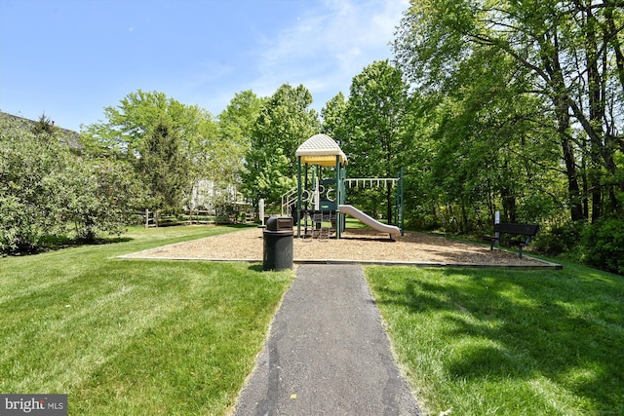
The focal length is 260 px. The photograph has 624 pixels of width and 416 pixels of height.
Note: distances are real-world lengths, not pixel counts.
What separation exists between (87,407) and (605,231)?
1238 cm

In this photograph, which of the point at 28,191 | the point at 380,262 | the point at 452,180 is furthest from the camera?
the point at 452,180

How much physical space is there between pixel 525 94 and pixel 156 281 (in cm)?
1616

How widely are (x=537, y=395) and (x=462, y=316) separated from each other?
1556 mm

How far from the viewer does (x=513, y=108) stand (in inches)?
443

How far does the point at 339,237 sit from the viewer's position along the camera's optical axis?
11.8 metres

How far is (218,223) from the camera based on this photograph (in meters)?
24.2

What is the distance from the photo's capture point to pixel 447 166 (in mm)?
14031

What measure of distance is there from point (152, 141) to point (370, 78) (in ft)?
61.0

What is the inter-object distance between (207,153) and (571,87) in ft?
87.1

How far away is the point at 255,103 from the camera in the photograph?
106 ft

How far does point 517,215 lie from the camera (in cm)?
1284

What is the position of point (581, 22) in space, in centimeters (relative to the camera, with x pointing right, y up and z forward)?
(1007, 692, 983)

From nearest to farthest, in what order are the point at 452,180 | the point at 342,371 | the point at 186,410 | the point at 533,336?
the point at 186,410 < the point at 342,371 < the point at 533,336 < the point at 452,180

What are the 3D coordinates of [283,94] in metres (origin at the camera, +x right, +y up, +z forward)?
(-2.62, 10.30, 23.95)

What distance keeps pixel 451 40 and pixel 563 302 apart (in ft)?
39.9

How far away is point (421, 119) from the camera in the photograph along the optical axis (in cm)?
1808

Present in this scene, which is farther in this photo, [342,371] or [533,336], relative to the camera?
[533,336]

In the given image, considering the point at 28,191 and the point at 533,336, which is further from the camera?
the point at 28,191

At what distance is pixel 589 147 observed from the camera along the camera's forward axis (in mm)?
10305

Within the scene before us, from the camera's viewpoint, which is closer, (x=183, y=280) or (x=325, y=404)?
(x=325, y=404)

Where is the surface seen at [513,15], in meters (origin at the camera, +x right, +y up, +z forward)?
(7.87, 7.55, 10.28)

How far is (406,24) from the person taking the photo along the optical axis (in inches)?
562
